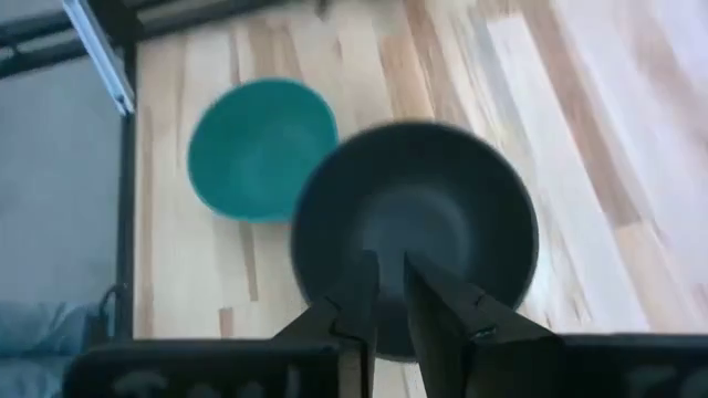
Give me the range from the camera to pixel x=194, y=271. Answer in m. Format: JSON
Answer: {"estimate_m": 0.385}
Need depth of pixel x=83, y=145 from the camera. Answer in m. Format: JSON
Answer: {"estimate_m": 0.455}
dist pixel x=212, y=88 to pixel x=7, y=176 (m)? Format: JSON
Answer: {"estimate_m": 0.289}
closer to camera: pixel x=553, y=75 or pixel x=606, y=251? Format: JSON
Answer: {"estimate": "pixel x=606, y=251"}
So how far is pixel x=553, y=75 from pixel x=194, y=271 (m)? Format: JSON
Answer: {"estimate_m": 0.450}
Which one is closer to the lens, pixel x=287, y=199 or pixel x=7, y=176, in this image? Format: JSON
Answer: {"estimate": "pixel x=287, y=199"}
